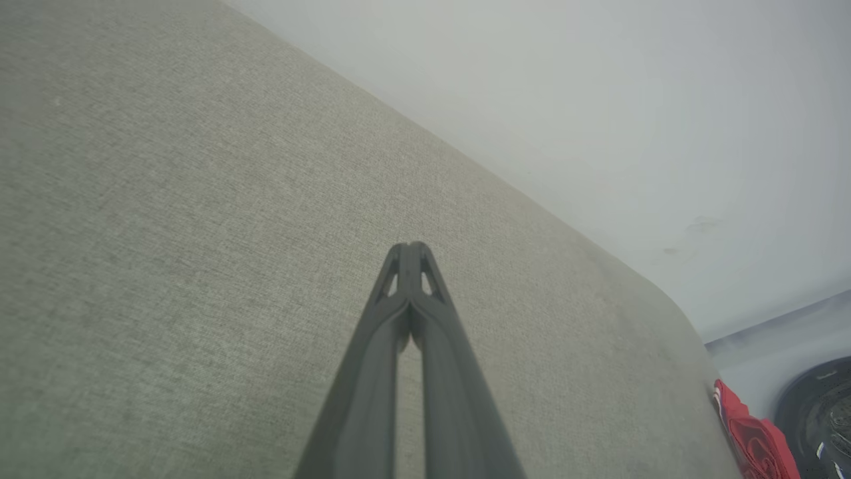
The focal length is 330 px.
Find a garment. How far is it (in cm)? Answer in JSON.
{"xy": [752, 440], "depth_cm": 37.2}
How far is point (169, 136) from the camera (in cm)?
20.3
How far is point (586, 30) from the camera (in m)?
0.510
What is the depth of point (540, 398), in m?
0.248
